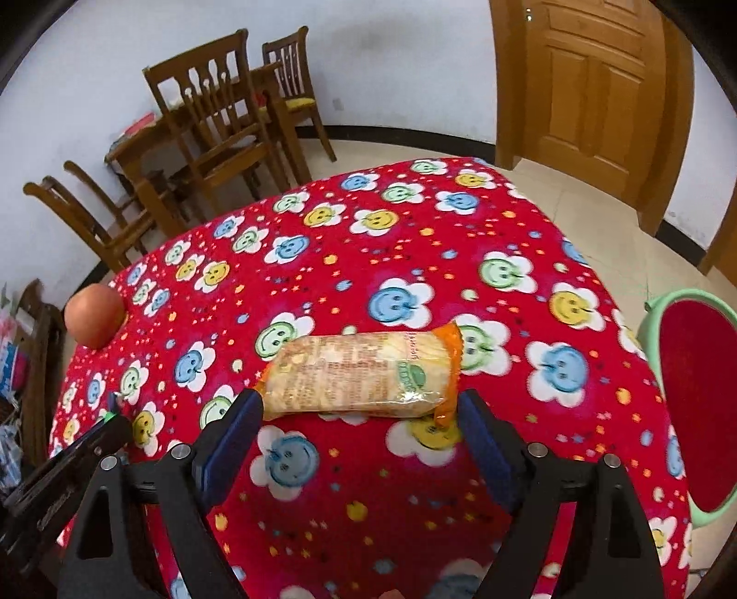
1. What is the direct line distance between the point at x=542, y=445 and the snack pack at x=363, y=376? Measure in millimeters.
77mm
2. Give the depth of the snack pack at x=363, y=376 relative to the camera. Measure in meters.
0.12m
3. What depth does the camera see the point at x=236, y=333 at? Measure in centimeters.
18cm
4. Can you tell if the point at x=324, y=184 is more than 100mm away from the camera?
yes
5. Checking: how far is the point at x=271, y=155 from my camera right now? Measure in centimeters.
106cm
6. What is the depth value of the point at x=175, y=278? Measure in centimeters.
24cm
